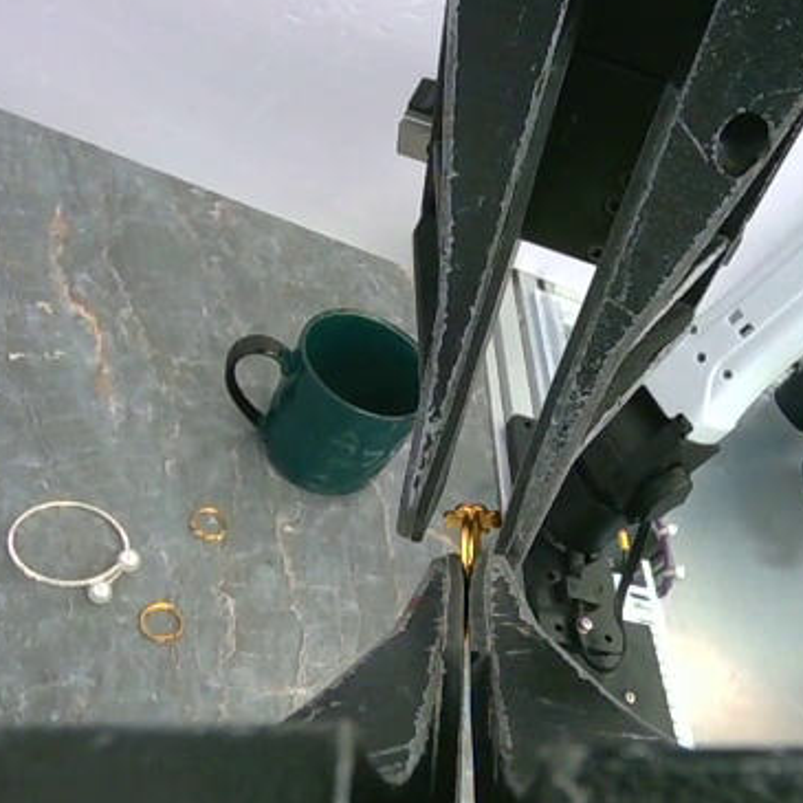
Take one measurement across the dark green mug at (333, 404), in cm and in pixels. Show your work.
Physical span ≈ 10.8 cm
Opposite edges: (308, 322), (359, 489)
Span in the image = √((359 − 308)² + (489 − 322)²) = 175 px
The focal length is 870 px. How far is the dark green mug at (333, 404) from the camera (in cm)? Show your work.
Depth = focal length × physical span / span in the image = 870 × 10.8 / 175 = 53.7 cm
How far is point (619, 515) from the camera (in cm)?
57.3
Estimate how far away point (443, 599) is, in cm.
11.8
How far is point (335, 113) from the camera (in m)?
0.695
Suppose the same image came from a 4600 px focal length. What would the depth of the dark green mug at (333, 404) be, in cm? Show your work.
Depth = focal length × physical span / span in the image = 4600 × 10.8 / 175 = 283.9 cm
